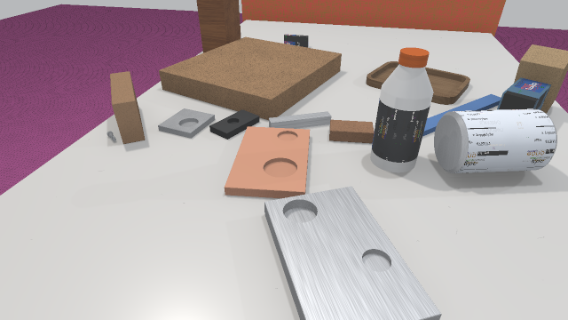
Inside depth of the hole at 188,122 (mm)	6
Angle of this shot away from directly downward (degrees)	56
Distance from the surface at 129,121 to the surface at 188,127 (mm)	79
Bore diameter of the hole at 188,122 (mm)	29
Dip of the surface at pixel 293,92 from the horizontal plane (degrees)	90
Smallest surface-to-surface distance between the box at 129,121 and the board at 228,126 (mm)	91
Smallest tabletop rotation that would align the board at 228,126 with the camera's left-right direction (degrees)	52
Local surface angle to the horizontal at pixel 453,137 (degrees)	90
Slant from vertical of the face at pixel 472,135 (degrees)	43
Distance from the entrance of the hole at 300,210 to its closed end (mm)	11
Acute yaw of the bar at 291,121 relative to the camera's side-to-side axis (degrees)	14
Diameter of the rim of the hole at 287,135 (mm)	28
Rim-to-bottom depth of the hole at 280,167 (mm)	6
